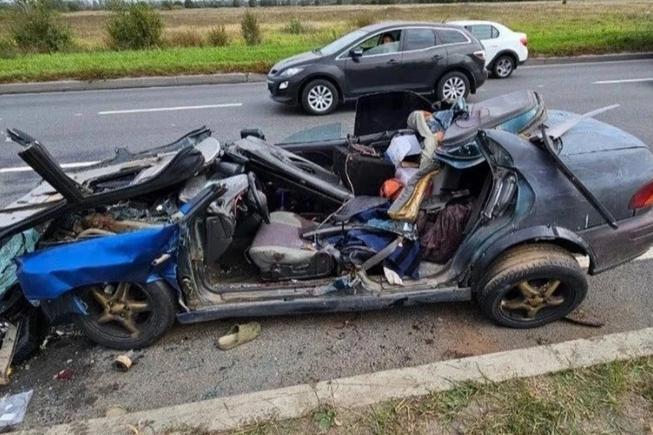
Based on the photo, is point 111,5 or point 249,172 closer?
point 249,172

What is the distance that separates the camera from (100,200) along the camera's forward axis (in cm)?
246

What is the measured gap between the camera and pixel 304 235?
10.1 ft

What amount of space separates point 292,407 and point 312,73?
6991 millimetres

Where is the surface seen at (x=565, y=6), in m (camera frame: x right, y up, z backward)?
(21.17, 18.68, -42.62)

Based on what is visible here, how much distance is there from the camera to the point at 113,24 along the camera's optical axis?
1560 cm

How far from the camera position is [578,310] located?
3.20m

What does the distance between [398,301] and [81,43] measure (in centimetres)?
1757

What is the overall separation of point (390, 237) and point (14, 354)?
224 cm

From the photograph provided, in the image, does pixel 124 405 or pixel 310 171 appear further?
pixel 310 171

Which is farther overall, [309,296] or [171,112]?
[171,112]

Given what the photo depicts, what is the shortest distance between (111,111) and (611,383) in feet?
29.7

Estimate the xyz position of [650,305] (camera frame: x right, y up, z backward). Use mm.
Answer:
(2133, -580, -3233)

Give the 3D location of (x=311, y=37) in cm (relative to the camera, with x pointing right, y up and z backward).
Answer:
(-57, 662, -1748)

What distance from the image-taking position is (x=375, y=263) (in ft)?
9.43

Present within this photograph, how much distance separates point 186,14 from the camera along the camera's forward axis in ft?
146

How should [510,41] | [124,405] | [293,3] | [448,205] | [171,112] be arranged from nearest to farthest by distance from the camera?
[124,405] → [448,205] → [171,112] → [510,41] → [293,3]

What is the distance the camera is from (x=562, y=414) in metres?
2.29

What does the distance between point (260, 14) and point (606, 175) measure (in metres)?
39.9

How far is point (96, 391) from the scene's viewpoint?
8.59 feet

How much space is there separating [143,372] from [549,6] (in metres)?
49.4

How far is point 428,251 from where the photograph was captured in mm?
3025

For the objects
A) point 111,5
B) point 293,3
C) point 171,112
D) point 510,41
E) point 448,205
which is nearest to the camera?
point 448,205
